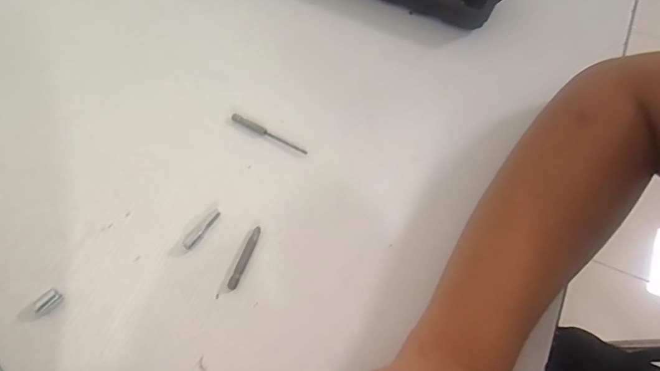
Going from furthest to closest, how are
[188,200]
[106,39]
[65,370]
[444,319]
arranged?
[106,39], [188,200], [65,370], [444,319]

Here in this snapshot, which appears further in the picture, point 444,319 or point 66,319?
point 66,319

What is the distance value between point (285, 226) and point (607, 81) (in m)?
0.252

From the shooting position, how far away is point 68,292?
12.96 inches

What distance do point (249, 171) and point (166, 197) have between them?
6.9cm

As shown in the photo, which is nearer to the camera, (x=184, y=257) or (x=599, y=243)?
(x=599, y=243)

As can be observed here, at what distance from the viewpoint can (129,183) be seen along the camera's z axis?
0.372m

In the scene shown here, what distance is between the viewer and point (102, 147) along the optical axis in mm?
380

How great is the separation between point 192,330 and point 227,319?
0.025 m

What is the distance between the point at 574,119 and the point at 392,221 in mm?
145

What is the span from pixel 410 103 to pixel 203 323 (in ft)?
0.797

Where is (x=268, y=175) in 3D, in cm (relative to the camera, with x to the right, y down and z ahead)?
(-5.0, -0.8, 36.8)

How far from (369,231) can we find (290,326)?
89 millimetres

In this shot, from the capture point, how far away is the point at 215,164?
14.79 inches

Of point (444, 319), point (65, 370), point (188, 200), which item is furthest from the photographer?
point (188, 200)

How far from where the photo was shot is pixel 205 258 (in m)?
0.340

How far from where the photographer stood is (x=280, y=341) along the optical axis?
1.032 feet

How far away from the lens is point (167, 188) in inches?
14.52

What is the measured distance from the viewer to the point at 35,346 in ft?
1.024

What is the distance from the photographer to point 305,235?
34.5 centimetres

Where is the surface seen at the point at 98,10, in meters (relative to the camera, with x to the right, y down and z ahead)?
(-0.230, -0.174, 0.453)

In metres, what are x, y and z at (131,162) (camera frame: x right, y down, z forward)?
(-0.165, -0.019, 0.378)

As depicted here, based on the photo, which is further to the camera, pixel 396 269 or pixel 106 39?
pixel 106 39
